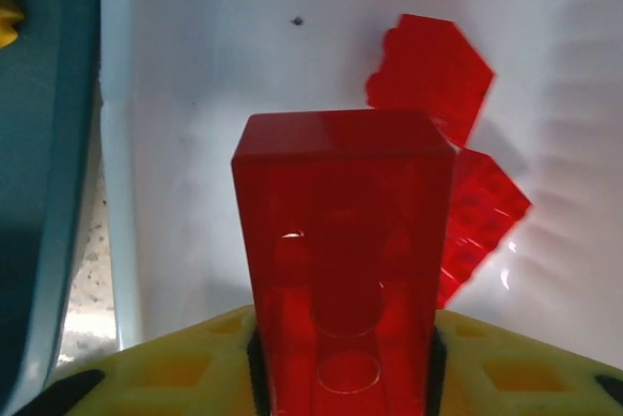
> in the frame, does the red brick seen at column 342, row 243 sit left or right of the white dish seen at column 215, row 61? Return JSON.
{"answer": "right"}
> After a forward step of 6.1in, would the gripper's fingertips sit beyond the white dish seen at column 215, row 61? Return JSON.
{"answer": true}
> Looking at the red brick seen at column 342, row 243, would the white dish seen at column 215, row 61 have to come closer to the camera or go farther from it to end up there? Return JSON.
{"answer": "closer"}
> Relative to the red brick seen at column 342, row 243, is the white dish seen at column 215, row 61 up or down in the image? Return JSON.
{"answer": "up"}
